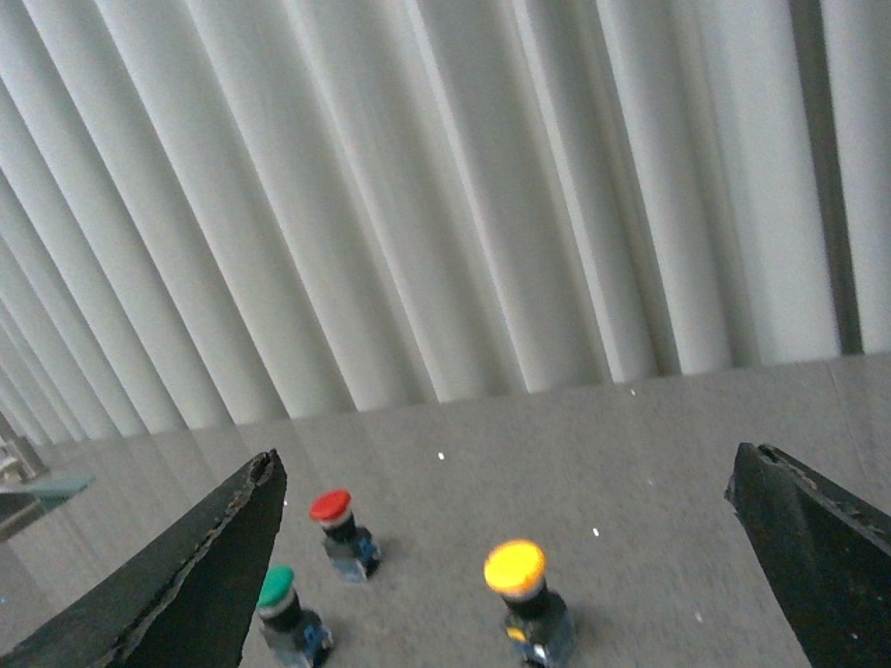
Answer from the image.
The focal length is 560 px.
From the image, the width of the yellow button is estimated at 4 centimeters.
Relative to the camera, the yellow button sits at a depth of 33 centimeters.
